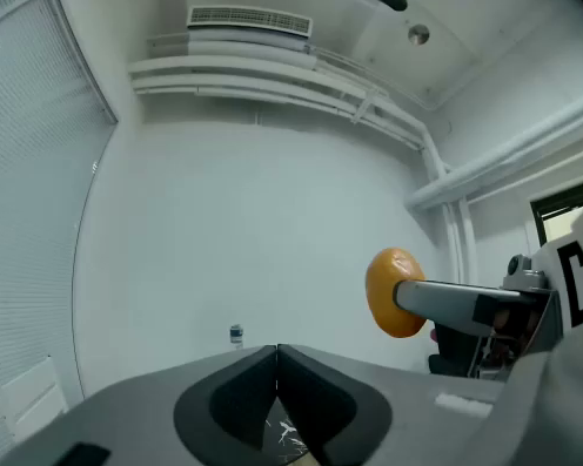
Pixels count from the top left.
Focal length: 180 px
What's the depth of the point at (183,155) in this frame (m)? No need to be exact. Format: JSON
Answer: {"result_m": 1.28}
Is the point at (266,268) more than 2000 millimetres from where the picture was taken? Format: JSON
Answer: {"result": false}
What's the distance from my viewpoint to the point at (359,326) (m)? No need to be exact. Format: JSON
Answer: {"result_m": 1.30}
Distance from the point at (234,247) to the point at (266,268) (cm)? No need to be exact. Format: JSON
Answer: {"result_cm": 27}
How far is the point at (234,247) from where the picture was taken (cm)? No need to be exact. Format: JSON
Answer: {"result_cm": 119}
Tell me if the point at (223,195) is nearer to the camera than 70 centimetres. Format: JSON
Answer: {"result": false}
